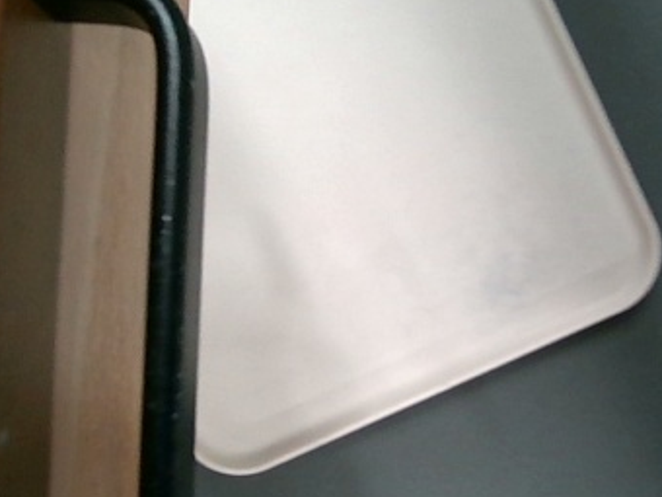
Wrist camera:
Need to know the nearer one: the spot near 164,382 or point 509,53. the spot near 164,382
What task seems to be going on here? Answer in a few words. Unclear, possibly handling a tray.
Work out how far point 522,273 is from the camera's viewpoint. around 0.393 m
does point 637,232 sit further than 0.9 m away from the lens
Yes or no? no
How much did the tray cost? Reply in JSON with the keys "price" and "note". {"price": null, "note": "The price can't be told from the photo."}
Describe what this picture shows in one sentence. A pale, round-cornered tray lies on a dark grey surface, next to a black bar and a brown, wood-like area on the left.
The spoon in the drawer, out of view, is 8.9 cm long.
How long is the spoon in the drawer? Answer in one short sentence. The spoon in the drawer is 8.9 cm long.
